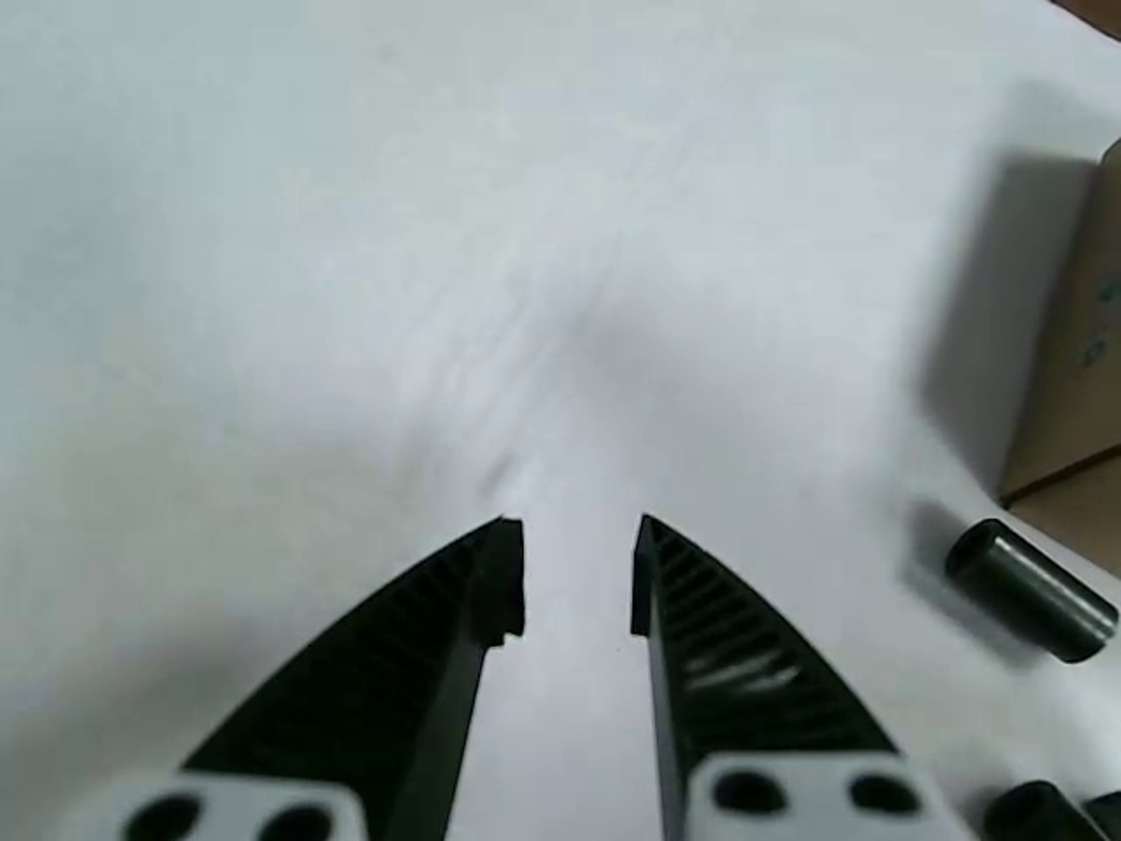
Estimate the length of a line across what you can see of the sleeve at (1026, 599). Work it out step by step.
Real span ≈ 1.9 cm
Edges: (1006, 626), (1054, 563)
Span in pixels = √((1054 - 1006)² + (626 - 563)²) = 79 px
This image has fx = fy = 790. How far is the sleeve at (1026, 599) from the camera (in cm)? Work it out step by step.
Depth = focal length · real span / span in pixels = 790 · 1.9 / 79 = 19.0 cm
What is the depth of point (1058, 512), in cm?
20.0
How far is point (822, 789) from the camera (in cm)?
7.3
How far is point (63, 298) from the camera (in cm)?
17.9
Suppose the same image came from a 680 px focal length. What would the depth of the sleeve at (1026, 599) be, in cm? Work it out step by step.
Depth = focal length · real span / span in pixels = 680 · 1.9 / 79 = 16.4 cm
